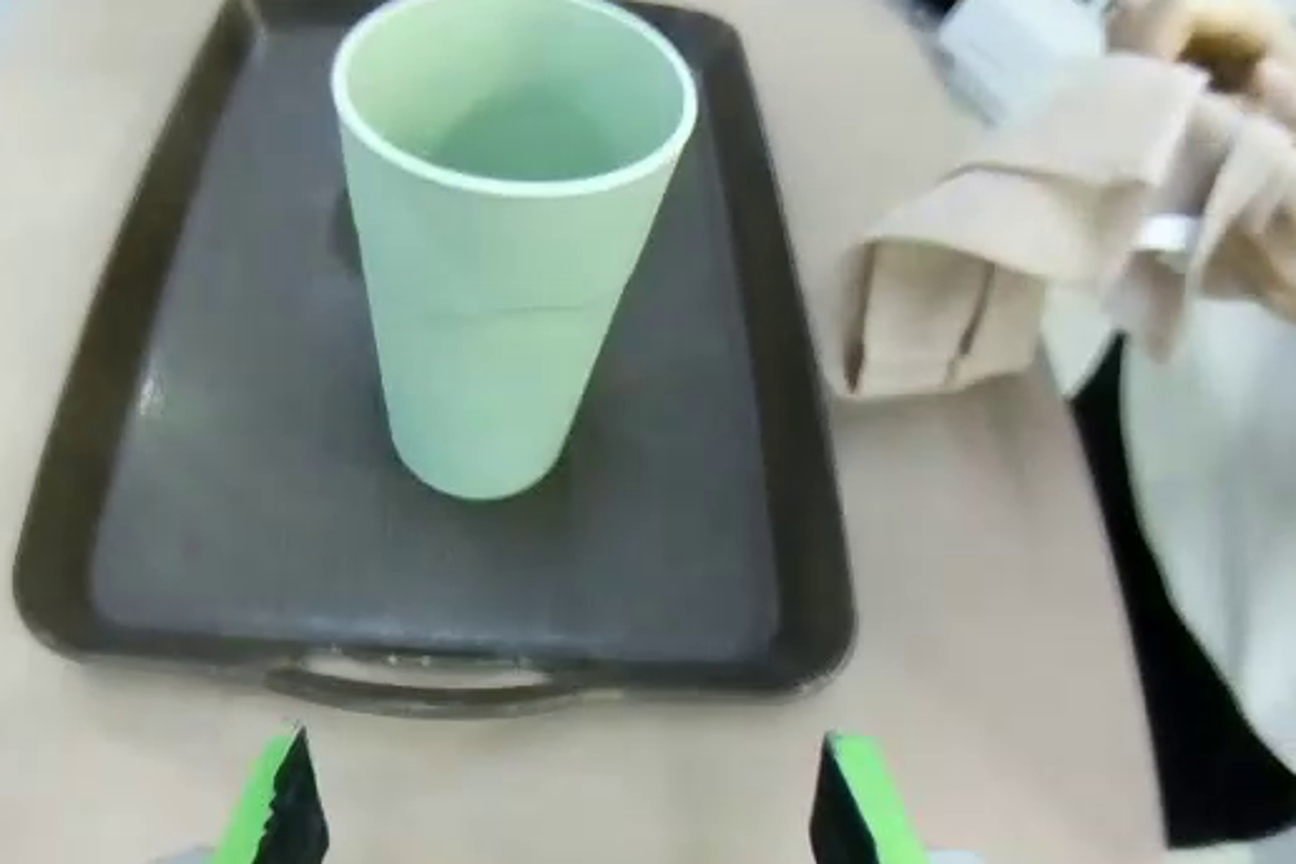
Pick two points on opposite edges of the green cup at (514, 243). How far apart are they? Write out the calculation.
Actual span ≈ 7.6 cm
Endpoints: (345, 174), (624, 288)
Span in pixels = √((624 − 345)² + (288 − 174)²) = 301 px
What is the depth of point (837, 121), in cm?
46.4
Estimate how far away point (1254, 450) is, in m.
0.329
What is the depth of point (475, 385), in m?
0.252
